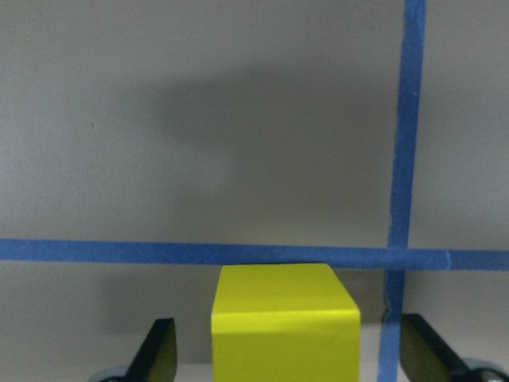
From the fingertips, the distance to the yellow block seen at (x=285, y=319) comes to 4.5 cm.
